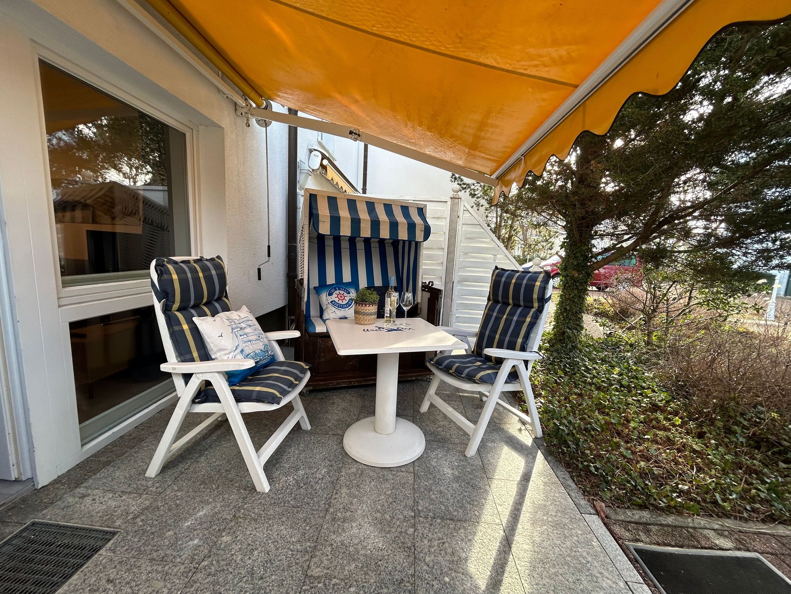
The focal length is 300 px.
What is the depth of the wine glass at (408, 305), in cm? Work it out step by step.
Endpoints: (409, 291), (405, 323)
Actual span ≈ 27.4 cm
Span in pixels = sqrt((409 - 405)^2 + (323 - 291)^2) = 32 px
Depth = focal length * actual span / span in pixels = 300 * 27.4 / 32 = 256.9 cm
